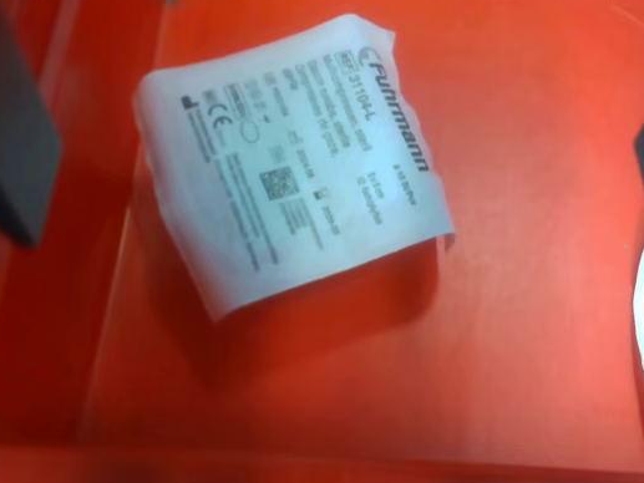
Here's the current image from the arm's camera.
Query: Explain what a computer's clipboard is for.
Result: It temporarily holds copied or cut data so that it can be pasted somewhere else.
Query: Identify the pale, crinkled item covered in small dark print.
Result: A Fuhrmann sterile gauze packet
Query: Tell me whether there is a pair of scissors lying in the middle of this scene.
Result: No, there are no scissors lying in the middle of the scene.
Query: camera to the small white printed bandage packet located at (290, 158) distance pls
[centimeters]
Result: 19.5 centimetres
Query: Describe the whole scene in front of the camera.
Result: A white packet with dark printed text lies on a smooth red surface that looks like the inside of a bin or tray. Dark gripper parts show at the left and right edges, and part of a white object is visible at the far right.
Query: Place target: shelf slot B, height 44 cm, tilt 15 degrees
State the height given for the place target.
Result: 44 cm
